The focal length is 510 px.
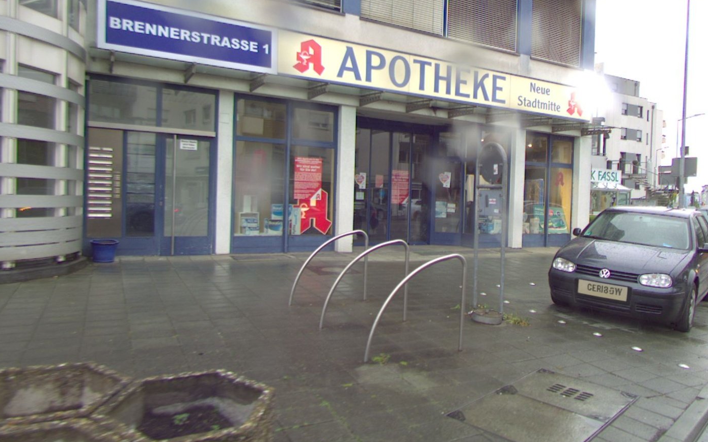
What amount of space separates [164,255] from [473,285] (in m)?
5.47

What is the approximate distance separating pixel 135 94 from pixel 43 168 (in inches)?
152

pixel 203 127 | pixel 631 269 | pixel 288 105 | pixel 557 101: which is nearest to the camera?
pixel 631 269

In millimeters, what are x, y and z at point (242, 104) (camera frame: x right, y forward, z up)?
(-2428, 11180, 2457)

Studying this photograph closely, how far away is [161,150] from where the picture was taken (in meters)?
9.32

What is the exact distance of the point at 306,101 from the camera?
10.5 meters

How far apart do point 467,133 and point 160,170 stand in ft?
24.1

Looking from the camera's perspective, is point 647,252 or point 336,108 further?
point 336,108

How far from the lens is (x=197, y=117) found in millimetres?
11003

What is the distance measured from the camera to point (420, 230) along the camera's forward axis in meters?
13.3

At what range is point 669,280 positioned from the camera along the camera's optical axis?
5686 mm

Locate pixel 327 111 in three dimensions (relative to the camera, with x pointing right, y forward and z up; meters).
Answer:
(-0.60, 11.62, 2.42)

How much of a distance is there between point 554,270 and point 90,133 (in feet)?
25.3

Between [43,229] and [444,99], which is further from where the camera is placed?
[444,99]

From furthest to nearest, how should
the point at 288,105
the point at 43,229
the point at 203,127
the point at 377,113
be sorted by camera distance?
the point at 377,113 → the point at 203,127 → the point at 288,105 → the point at 43,229

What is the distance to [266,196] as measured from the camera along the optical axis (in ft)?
40.8

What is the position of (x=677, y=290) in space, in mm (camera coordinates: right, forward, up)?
(3729, 5613, -773)

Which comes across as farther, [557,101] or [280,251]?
[557,101]

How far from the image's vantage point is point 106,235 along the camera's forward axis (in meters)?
9.02

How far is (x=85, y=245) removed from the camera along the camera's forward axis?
8900 millimetres

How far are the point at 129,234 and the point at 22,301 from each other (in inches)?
206

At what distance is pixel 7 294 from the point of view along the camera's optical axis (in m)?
6.17

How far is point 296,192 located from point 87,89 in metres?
4.03
